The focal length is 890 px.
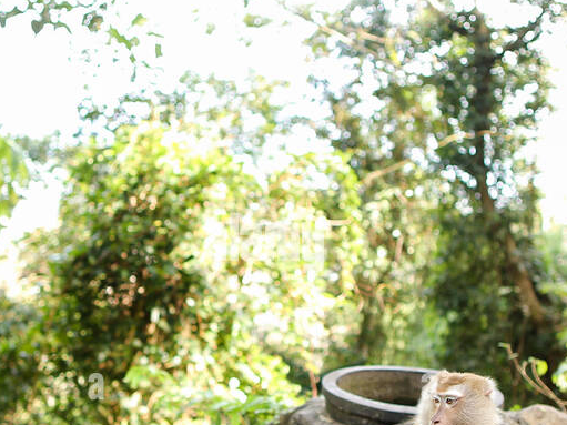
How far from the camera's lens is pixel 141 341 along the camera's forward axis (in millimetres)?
8618

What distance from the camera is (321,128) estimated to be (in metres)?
12.7

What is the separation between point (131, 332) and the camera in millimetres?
8608

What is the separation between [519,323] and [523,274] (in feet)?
2.08

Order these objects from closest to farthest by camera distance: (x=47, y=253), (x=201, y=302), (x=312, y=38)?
(x=201, y=302), (x=47, y=253), (x=312, y=38)

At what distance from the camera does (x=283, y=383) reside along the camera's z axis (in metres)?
8.24

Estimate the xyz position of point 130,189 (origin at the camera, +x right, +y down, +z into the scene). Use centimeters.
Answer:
(-147, -21, 857)

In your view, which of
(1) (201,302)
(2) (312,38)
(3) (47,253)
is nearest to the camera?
(1) (201,302)

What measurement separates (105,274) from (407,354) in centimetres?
520

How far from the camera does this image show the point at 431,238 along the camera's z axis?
40.2 ft

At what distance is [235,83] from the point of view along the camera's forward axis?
12393 mm

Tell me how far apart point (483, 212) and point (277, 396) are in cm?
445

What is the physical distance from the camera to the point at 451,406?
11.8ft

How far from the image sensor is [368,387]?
6613 millimetres

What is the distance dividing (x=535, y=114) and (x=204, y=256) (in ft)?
16.1

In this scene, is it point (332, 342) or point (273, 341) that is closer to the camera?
point (273, 341)

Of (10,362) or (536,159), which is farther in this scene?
(536,159)

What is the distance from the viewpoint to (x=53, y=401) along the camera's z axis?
30.2 feet

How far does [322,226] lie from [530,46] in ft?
12.6

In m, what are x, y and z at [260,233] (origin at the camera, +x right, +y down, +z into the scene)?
(-0.23, 0.22, 8.80)

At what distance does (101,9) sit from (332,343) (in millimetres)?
6216

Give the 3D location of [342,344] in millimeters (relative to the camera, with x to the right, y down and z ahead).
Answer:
(800, 1813, 12091)

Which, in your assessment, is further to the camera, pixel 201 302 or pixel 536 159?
pixel 536 159
